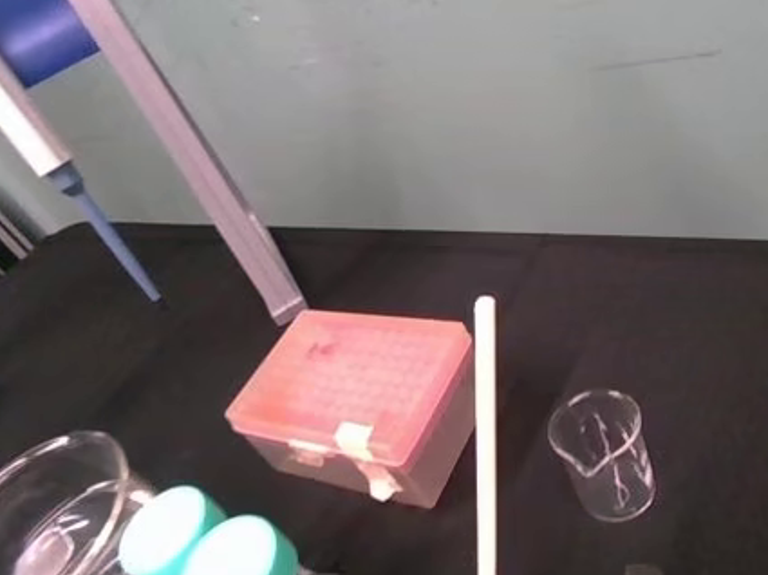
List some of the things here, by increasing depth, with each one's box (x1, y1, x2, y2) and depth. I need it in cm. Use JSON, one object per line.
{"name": "small glass beaker", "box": [548, 389, 656, 523], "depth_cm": 31.7}
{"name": "pink plastic box", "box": [226, 311, 473, 508], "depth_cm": 34.8}

